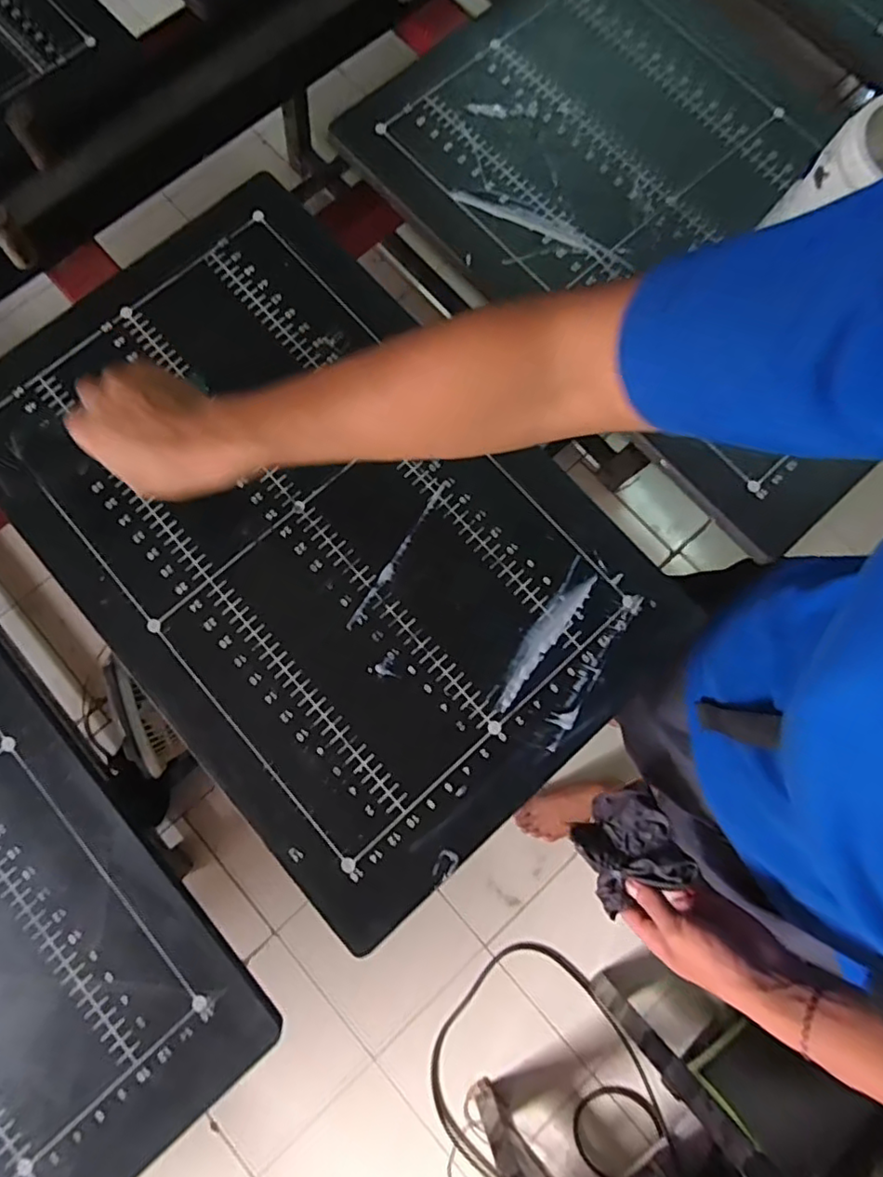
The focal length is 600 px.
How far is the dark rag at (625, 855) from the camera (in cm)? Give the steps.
Edges: (614, 789), (665, 891)
Actual span ≈ 10.9 cm
Apparent span = √((665 − 614)² + (891 − 789)²) = 114 px
Depth = focal length × actual span / apparent span = 600 × 10.9 / 114 = 57.4 cm
